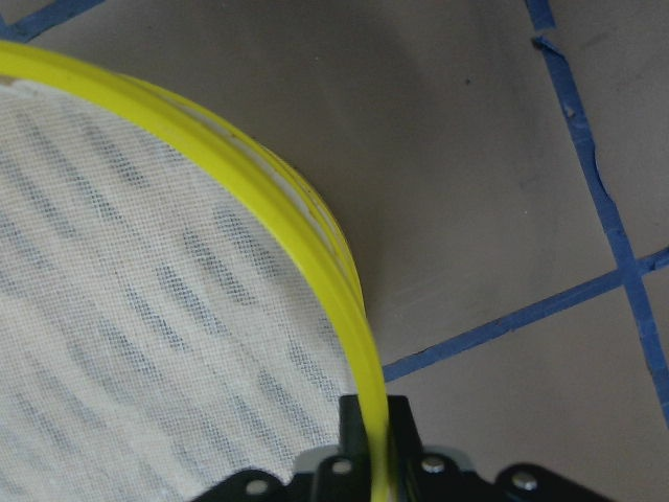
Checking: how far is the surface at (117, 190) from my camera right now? 5.7 inches.
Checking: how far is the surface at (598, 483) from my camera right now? 11.3 inches.
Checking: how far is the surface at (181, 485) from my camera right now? 6.7 inches.
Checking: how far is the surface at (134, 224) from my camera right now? 5.9 inches.
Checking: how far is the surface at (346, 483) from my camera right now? 4.2 inches.
